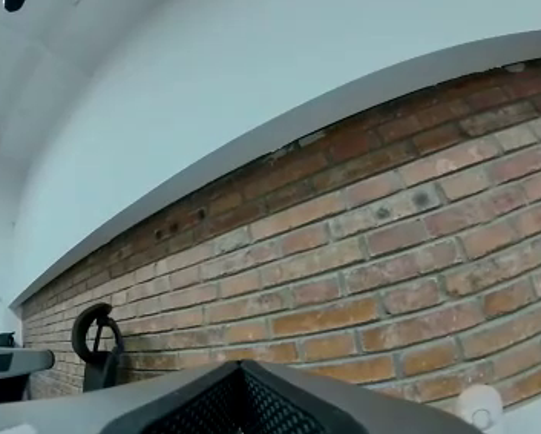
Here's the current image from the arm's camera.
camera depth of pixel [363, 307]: 42 cm
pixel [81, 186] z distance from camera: 84 cm
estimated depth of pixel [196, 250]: 63 cm
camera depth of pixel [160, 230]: 72 cm
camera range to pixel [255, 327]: 49 cm
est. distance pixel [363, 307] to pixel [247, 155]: 43 cm
